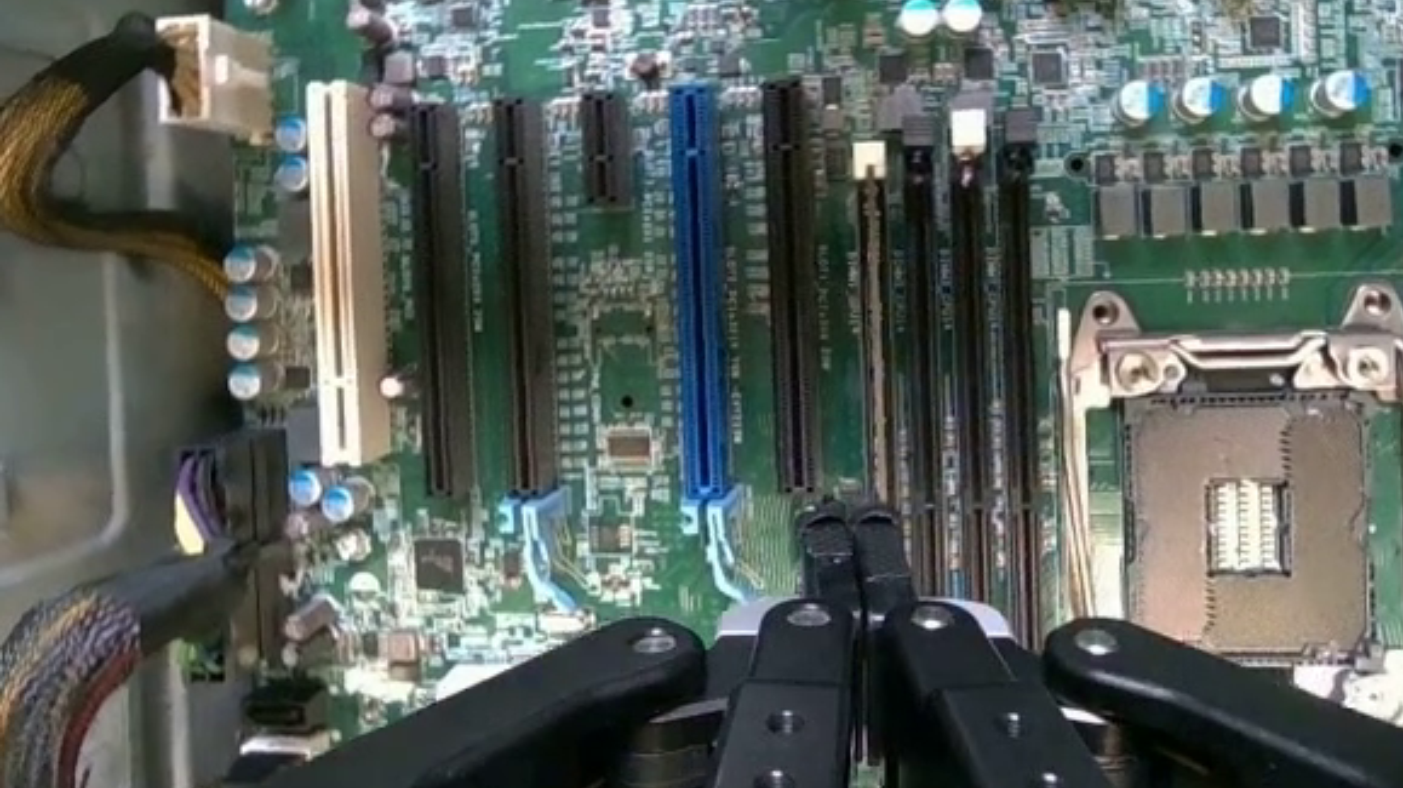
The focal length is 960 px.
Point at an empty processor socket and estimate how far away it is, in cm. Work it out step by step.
Position in the image: (1246, 505)
Endpoints: (1131, 529), (1364, 525)
Apparent span = √((1364 - 1131)² + (529 - 525)²) = 233 px
Actual span ≈ 4.8 cm
Distance = focal length · actual span / apparent span = 960 · 4.8 / 233 = 19.8 cm
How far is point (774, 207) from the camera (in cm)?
20.7
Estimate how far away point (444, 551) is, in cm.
22.6
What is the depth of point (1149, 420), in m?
0.206
